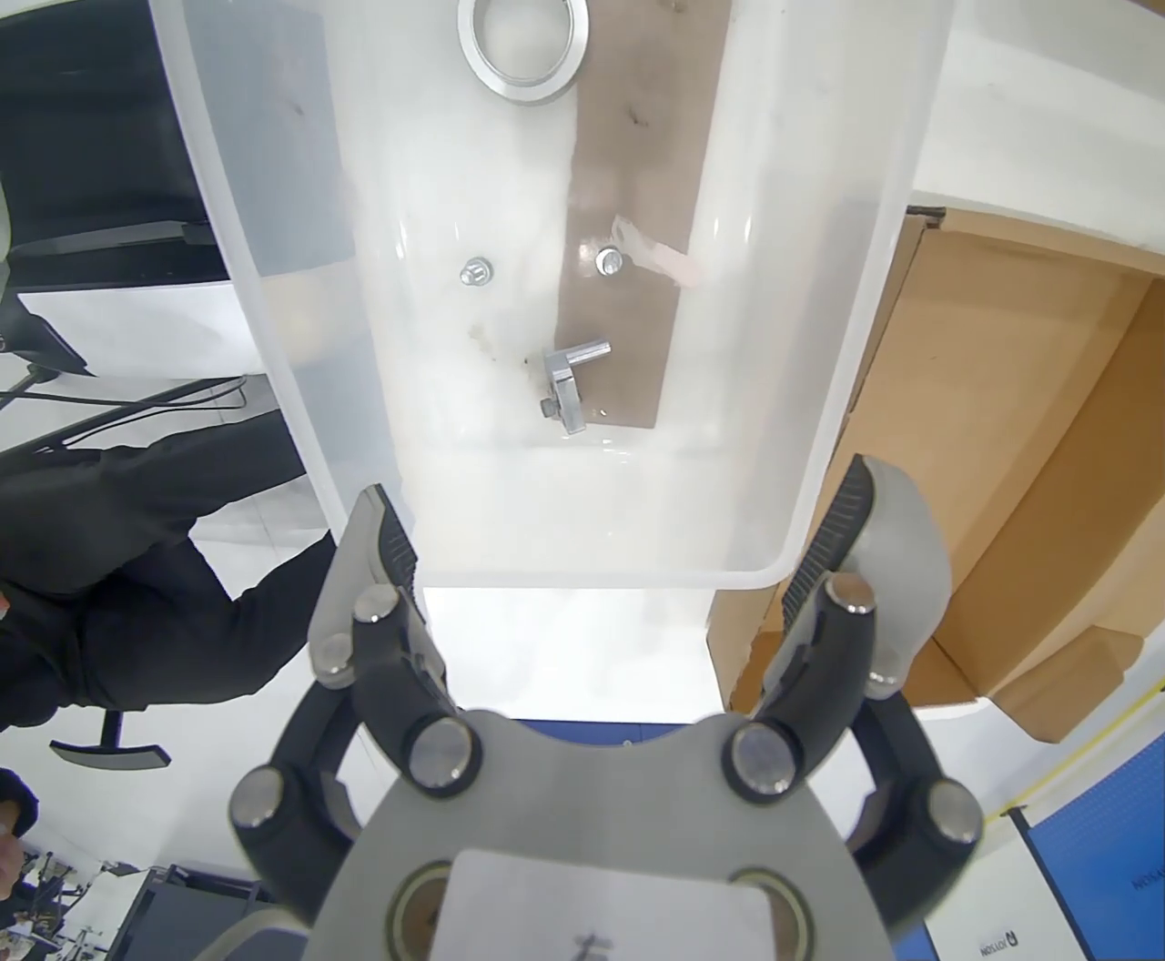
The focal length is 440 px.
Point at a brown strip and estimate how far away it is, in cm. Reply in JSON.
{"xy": [649, 75], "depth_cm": 17.6}
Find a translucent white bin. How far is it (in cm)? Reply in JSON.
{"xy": [353, 158], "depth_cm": 18.4}
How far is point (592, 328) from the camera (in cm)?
23.3
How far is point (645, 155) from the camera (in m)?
0.192
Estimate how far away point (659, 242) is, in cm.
21.2
